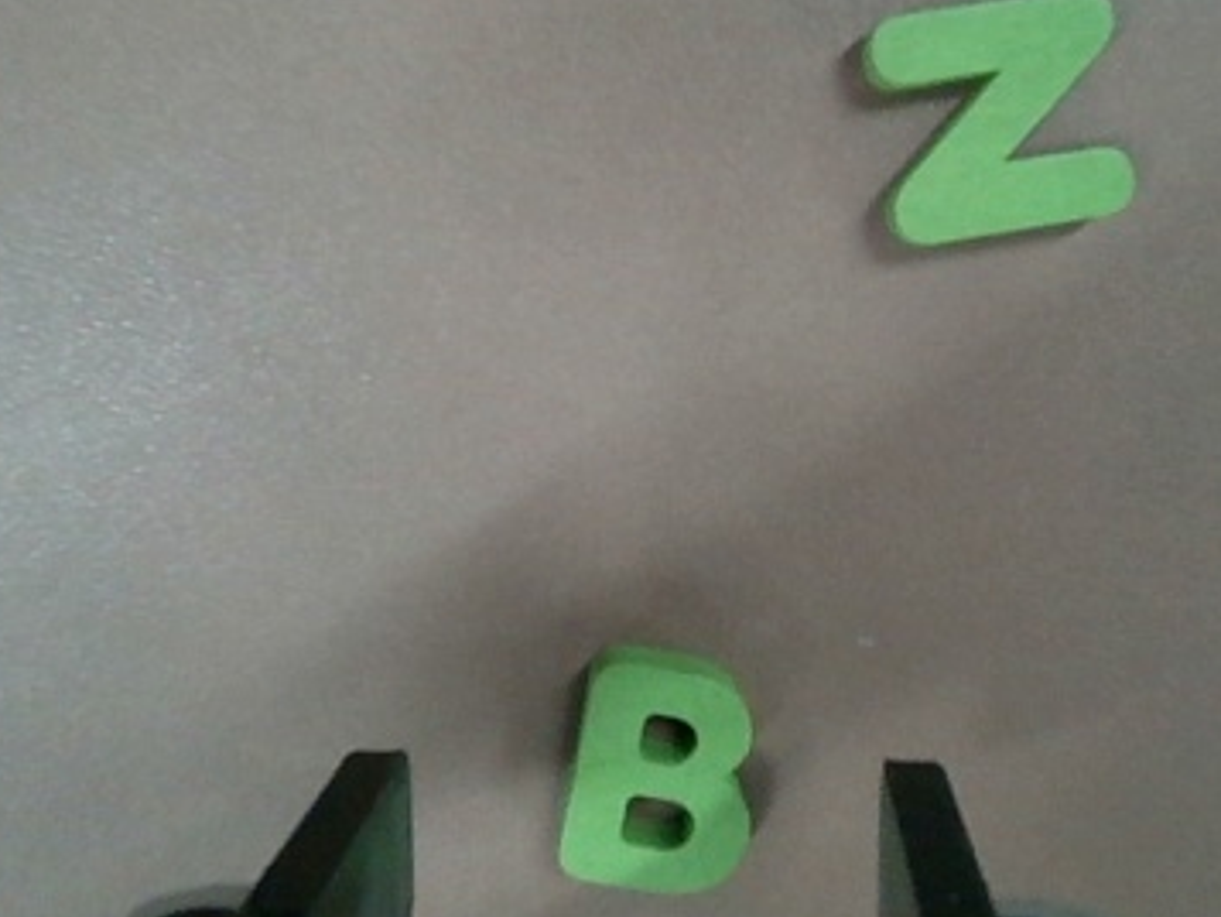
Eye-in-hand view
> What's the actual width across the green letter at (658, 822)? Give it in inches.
The physical width of the green letter at (658, 822) comes out to 0.9 in.
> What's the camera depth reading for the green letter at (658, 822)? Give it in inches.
In camera coordinates, the green letter at (658, 822) has a depth of 7.3 in.
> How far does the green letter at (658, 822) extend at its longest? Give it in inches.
Physically, the green letter at (658, 822) is about 1.3 in in length.
